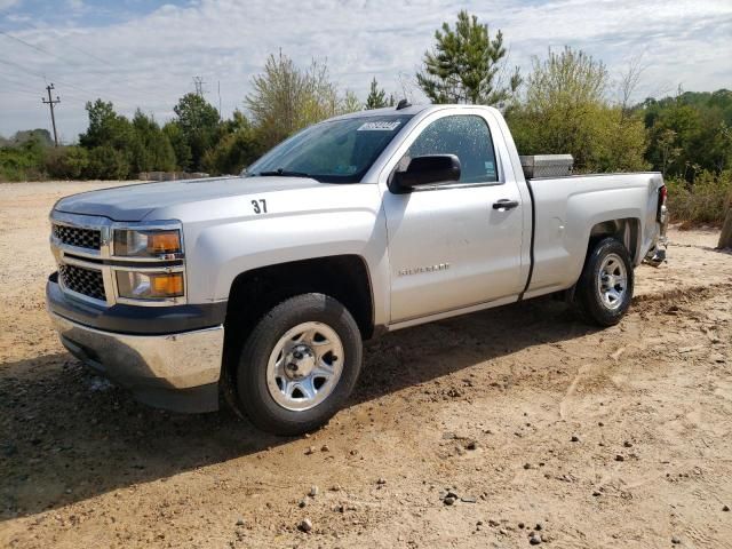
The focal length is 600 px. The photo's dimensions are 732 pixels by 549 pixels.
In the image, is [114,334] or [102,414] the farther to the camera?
[102,414]

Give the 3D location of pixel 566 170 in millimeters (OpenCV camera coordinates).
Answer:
(1769, -912, 5316)

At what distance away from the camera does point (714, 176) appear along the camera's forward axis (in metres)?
15.3

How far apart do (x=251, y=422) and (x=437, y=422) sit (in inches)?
45.8

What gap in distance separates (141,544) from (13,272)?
22.3 feet

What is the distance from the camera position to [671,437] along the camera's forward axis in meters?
3.54

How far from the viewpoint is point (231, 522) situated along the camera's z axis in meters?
2.83

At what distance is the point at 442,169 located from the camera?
3717 mm

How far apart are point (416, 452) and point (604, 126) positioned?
79.9 ft

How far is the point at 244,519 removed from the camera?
284 cm

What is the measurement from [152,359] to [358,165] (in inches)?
71.3

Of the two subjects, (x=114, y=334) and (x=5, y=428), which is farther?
(x=5, y=428)

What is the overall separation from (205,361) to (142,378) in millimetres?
339

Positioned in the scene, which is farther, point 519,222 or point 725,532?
point 519,222

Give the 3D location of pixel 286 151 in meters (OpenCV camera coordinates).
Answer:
(-0.62, -0.96, 4.73)

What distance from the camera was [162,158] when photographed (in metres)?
59.7

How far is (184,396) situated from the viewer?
10.6 feet

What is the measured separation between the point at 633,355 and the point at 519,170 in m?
1.79

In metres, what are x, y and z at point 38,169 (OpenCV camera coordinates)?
(-27.80, -8.88, 51.19)

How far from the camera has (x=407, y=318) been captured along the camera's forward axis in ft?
13.3

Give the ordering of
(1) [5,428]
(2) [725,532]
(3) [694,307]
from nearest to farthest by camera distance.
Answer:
(2) [725,532], (1) [5,428], (3) [694,307]

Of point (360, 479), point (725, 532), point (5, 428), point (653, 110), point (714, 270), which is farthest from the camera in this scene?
point (653, 110)

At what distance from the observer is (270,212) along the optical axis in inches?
130
